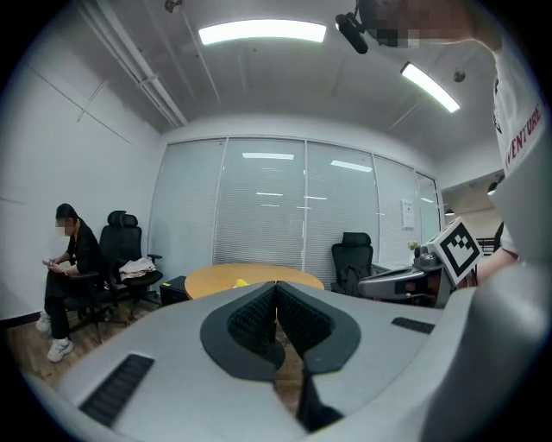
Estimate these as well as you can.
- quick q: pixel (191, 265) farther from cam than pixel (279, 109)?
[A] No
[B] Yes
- A
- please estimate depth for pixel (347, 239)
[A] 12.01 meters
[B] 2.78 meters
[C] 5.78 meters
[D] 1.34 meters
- D
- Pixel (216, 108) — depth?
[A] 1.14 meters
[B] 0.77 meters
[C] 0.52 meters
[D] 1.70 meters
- D
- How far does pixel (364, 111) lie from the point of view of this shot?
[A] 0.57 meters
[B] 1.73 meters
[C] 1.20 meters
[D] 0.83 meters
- B
